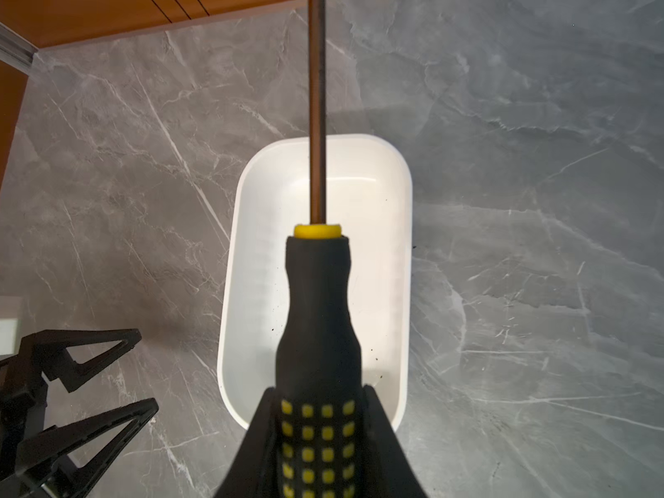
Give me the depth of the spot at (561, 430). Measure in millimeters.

The depth is 235 mm.

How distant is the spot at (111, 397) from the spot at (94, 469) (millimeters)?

About 179 mm.

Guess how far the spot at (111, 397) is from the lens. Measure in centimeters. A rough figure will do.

About 36 cm.

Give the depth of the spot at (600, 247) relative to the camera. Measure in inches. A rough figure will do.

I'd say 10 in.

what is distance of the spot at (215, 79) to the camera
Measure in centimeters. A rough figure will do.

It's about 39 cm away.

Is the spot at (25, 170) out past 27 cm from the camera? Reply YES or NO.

YES

